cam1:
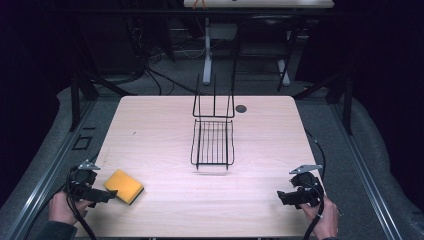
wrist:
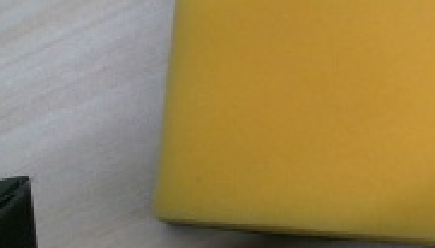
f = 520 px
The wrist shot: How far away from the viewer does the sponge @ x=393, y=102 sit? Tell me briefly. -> Roughly 12.3 cm.
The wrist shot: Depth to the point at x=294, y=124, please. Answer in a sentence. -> Its depth is about 12.2 cm.
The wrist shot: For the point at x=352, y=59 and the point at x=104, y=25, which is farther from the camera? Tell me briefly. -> The point at x=104, y=25, by depth.
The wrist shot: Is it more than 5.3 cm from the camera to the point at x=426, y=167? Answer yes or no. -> yes
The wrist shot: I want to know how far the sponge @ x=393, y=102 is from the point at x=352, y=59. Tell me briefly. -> About 1.4 cm apart.
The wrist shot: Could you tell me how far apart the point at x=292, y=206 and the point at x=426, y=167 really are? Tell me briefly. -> Around 3.3 cm.
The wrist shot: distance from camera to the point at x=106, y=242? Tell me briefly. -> Roughly 14.9 cm.
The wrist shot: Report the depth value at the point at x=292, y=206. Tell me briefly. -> About 11.7 cm.
